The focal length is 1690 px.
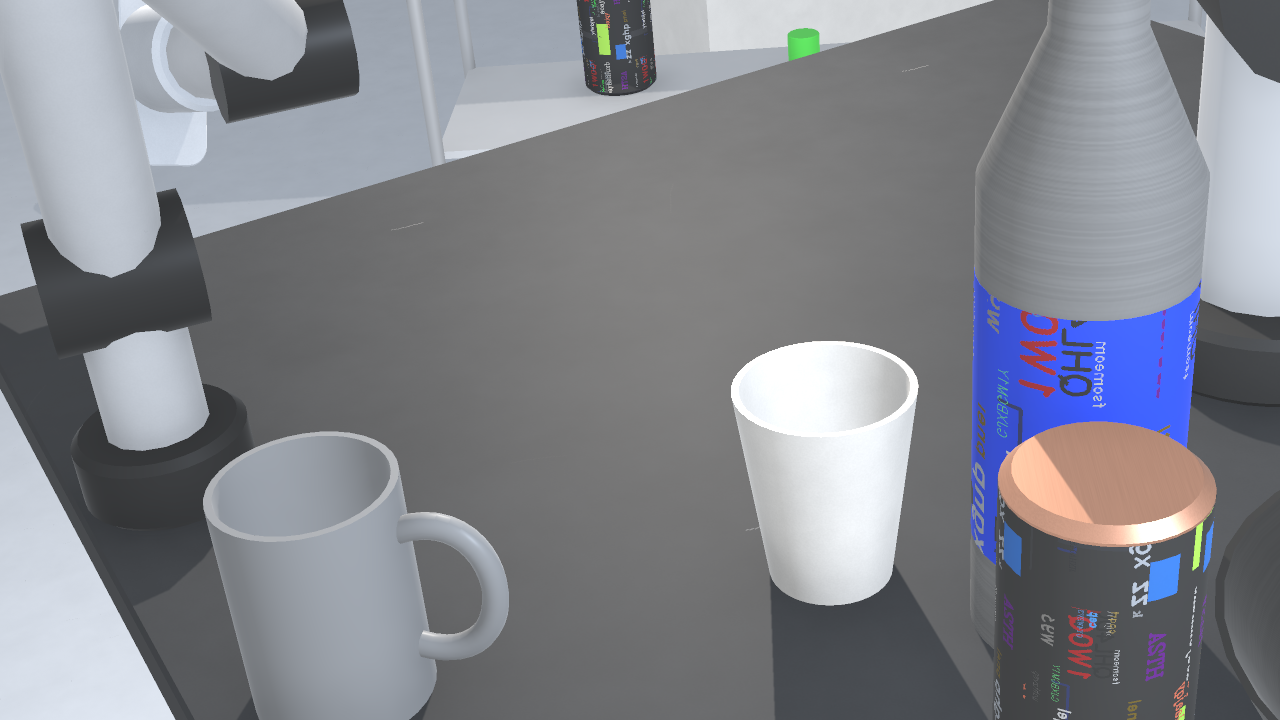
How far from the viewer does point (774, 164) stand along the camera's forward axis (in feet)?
3.48

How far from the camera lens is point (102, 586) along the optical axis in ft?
6.03

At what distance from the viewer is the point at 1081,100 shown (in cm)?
53.3

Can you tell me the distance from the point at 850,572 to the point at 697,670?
0.07 m

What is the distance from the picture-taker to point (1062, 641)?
0.53 meters

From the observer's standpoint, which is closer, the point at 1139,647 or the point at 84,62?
the point at 1139,647

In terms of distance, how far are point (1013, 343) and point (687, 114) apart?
23.69 inches

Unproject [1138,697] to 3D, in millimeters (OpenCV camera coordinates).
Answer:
(156, 106, 531)

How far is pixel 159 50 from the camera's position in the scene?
878mm

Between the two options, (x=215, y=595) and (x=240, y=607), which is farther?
(x=215, y=595)

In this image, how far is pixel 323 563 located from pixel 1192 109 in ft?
2.33

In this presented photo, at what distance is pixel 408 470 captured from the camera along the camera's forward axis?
78.9 cm

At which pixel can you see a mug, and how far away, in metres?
(339, 582), 0.594 metres

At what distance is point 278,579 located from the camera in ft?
1.94

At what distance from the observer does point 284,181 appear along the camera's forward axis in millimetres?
2782

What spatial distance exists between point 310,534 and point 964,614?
257mm

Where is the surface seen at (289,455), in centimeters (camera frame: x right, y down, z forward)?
(-13.3, 3.6, 64.2)

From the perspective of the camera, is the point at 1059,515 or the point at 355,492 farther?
the point at 355,492
